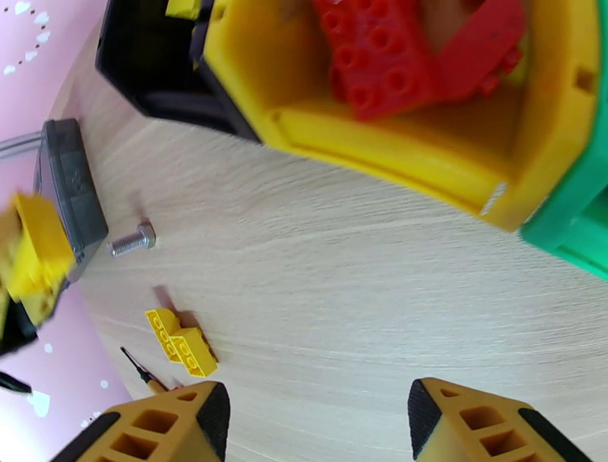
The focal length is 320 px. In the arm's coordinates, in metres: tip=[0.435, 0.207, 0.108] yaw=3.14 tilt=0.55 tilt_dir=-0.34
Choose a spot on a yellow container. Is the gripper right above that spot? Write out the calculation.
Yellow container: at (394, 163)
Where the gripper would land: (406, 280)
Gap right in the image ≈ 0.002 m
Gap up in the image ≈ 0.066 m
Image right, in the arm's axes = (cos(yaw), sin(yaw)) = (cos(3.14), sin(3.14)) = (-1.000, 0.002)
Image up, in the arm's axes = (-sin(yaw), cos(yaw)) = (-0.002, -1.000)
Move = gap right × image right + gap up × image up = 0.002 × (-1.000, 0.002) + 0.066 × (-0.002, -1.000) = (-0.002, -0.066) m
Goal = tip + move = (0.435, 0.207) + (-0.002, -0.066) = (0.433, 0.141) m
Length of the move = √((-0.002)² + (-0.066)²) = 0.066 m
Lined up (within 0.02 m)? 0.066 ≥ 0.02, so no
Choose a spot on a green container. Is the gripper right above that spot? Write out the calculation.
Green container: at (582, 229)
Where the gripper would land: (406, 280)
Gap right in the image ≈ 0.077 m
Gap up in the image ≈ 0.052 m
Image right, in the arm's axes = (cos(yaw), sin(yaw)) = (cos(3.14), sin(3.14)) = (-1.000, 0.002)
Image up, in the arm's axes = (-sin(yaw), cos(yaw)) = (-0.002, -1.000)
Move = gap right × image right + gap up × image up = 0.077 × (-1.000, 0.002) + 0.052 × (-0.002, -1.000) = (-0.077, -0.052) m
Goal = tip + move = (0.435, 0.207) + (-0.077, -0.052) = (0.358, 0.155) m
Length of the move = √((-0.077)² + (-0.052)²) = 0.093 m
Lined up (within 0.02 m)? 0.093 ≥ 0.02, so no
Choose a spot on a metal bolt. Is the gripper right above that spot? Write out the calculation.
Metal bolt: at (134, 242)
Where the gripper would land: (406, 280)
Gap right in the image ≈ -0.243 m
Gap up in the image ≈ -0.009 m (measured in the arm's xy plane; from this camera angle, the point appears above the landing spot)
Image right, in the arm's axes = (cos(yaw), sin(yaw)) = (cos(3.14), sin(3.14)) = (-1.000, 0.002)
Image up, in the arm's axes = (-sin(yaw), cos(yaw)) = (-0.002, -1.000)
Move = gap right × image right + gap up × image up = -0.243 × (-1.000, 0.002) + (-0.009) × (-0.002, -1.000) = (0.243, 0.009) m
Goal = tip + move = (0.435, 0.207) + (0.243, 0.009) = (0.678, 0.216) m
Length of the move = √(0.243² + 0.009²) = 0.243 m
Lined up (within 0.02 m)? 0.243 ≥ 0.02, so no
